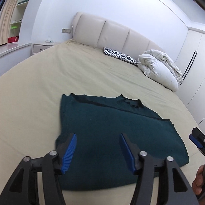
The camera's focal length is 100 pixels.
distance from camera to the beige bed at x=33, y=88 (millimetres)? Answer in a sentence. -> The estimated depth of the beige bed at x=33, y=88 from the camera is 252 millimetres.
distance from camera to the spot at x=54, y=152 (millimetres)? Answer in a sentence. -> The estimated depth of the spot at x=54, y=152 from the camera is 69 millimetres.
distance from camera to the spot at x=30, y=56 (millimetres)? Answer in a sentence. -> The estimated depth of the spot at x=30, y=56 from the camera is 1183 millimetres.
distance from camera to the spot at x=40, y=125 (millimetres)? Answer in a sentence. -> The estimated depth of the spot at x=40, y=125 from the camera is 176 millimetres.
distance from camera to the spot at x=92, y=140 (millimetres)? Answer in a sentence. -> The estimated depth of the spot at x=92, y=140 from the camera is 189 millimetres.
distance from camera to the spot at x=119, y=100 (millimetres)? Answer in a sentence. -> The estimated depth of the spot at x=119, y=100 from the camera is 361 millimetres.
